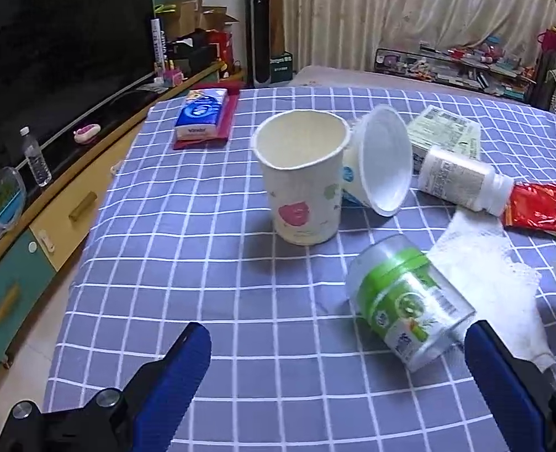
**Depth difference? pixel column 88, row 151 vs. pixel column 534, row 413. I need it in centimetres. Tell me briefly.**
112.0 cm farther.

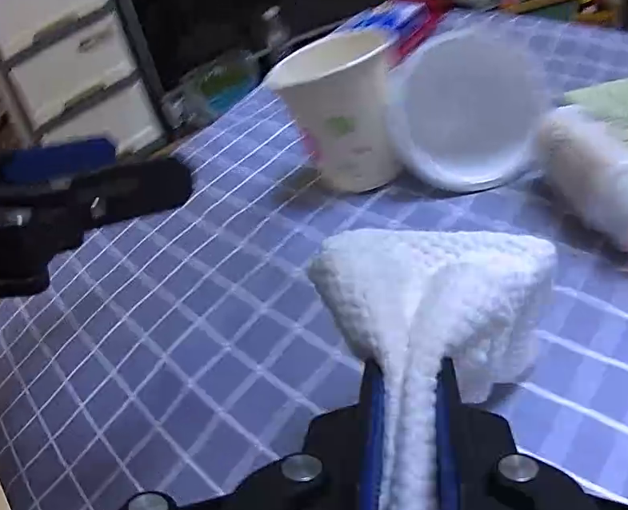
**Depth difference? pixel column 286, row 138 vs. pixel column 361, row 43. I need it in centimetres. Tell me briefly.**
10.0 cm farther.

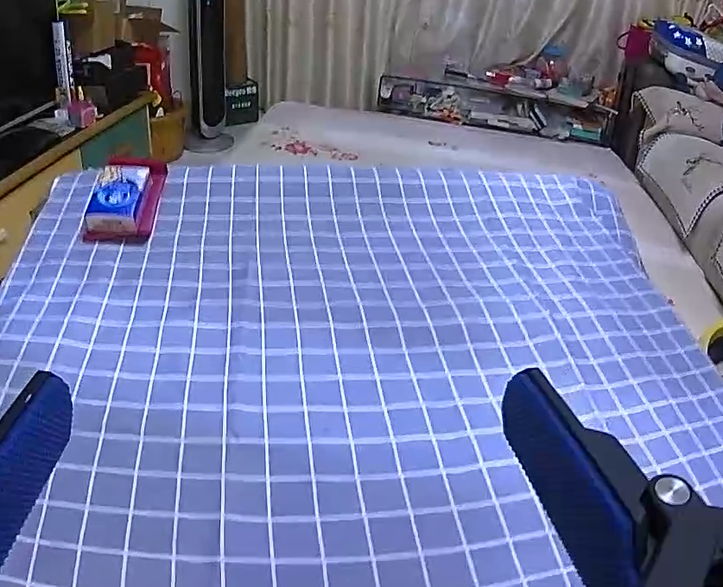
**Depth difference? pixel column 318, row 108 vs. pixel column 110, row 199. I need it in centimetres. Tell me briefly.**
214.1 cm farther.

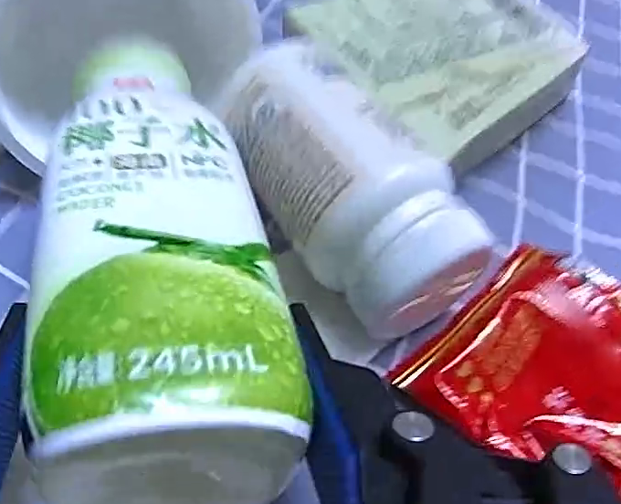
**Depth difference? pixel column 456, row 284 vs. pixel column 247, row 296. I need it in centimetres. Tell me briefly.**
4.1 cm farther.

